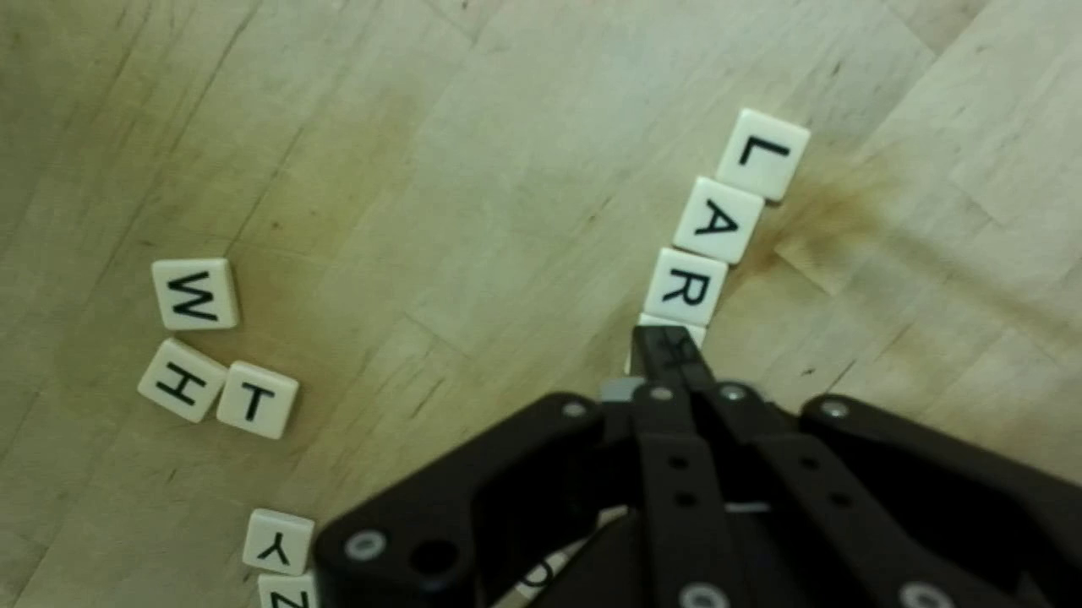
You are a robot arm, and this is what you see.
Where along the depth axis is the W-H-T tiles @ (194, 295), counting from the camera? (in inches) about 6.4 in
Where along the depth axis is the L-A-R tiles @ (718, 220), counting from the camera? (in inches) about 6.3 in
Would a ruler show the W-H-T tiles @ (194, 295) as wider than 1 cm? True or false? true
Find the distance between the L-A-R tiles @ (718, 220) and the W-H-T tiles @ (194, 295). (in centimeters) about 13.9 cm
